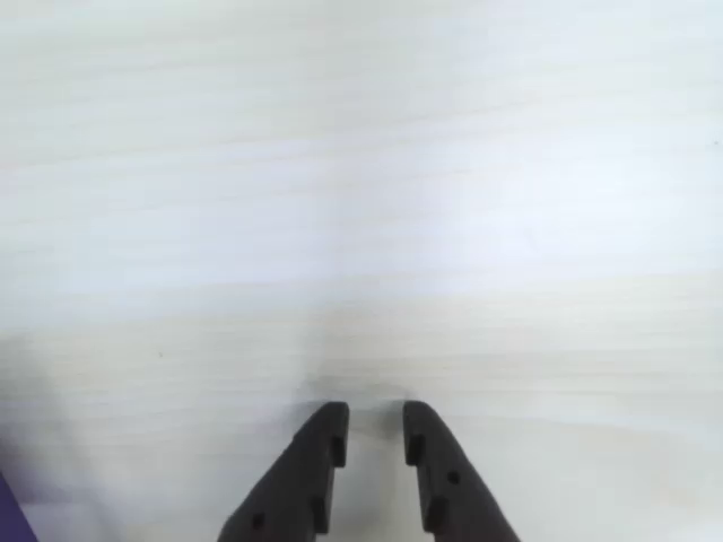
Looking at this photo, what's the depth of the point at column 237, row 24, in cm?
Roughly 9.6 centimeters.
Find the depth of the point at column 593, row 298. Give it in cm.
Approximately 9.9 centimeters.
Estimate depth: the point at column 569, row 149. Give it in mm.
93 millimeters or so.
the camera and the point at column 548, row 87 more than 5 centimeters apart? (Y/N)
Y
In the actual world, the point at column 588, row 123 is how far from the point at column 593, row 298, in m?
I get 0.042 meters.
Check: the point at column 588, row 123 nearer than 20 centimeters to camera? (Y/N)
Y
